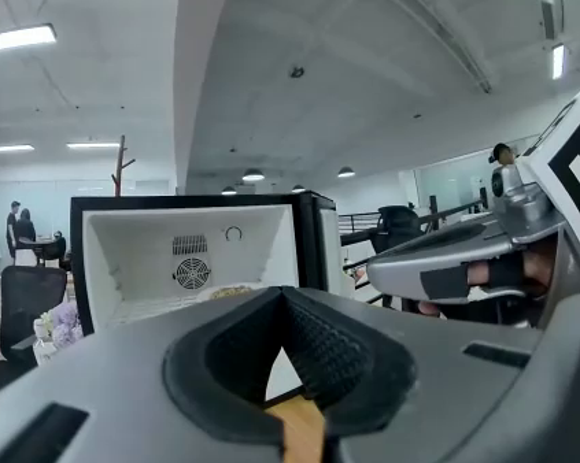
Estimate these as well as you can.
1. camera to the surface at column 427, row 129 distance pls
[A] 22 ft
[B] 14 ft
B
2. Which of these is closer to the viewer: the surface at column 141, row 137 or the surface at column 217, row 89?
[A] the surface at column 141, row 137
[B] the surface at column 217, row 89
B
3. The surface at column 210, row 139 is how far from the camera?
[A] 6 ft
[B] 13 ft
B
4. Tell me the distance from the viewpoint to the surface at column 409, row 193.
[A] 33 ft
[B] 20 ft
B
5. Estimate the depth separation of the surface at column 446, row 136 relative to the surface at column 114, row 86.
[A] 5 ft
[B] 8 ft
B
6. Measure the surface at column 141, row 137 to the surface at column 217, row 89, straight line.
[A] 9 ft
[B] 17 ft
A
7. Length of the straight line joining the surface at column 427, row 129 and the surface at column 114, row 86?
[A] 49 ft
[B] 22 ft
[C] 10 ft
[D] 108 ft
B
